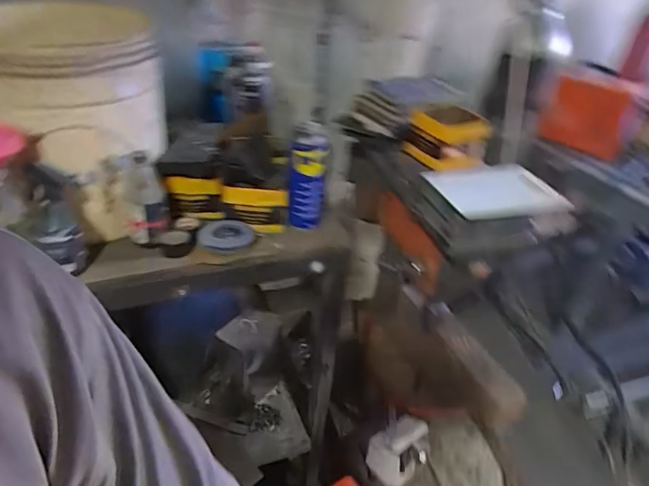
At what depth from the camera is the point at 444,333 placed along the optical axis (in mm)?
1162

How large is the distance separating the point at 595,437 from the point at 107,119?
194.7 cm

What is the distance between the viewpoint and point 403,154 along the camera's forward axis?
3.318 feet

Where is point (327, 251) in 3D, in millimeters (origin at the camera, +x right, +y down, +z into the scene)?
(7, 16, 918)

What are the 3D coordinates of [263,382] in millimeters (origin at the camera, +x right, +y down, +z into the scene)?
(-180, 409, 1403)

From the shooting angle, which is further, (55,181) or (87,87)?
(55,181)

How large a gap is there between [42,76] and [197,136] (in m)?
0.36

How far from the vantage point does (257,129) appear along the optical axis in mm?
1027

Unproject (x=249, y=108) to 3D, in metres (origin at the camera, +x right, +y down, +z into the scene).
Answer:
(-0.177, -0.318, 1.128)

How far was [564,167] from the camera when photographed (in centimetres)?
175.0

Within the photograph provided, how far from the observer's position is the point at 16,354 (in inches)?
8.56

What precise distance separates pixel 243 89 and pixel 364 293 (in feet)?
4.48

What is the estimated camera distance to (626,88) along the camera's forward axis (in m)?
1.69

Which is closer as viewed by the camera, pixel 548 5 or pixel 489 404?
pixel 489 404

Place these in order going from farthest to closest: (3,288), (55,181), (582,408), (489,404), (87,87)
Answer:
1. (582,408)
2. (489,404)
3. (55,181)
4. (87,87)
5. (3,288)

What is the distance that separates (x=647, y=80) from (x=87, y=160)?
222.4 centimetres

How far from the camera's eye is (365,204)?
1404 millimetres

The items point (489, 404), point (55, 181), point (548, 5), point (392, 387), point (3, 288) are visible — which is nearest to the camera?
point (3, 288)

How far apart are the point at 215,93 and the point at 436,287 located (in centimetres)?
71.1

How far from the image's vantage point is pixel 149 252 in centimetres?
82.4

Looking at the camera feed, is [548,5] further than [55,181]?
Yes

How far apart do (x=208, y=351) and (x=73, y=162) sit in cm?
73.6

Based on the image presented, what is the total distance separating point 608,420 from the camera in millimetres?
1774
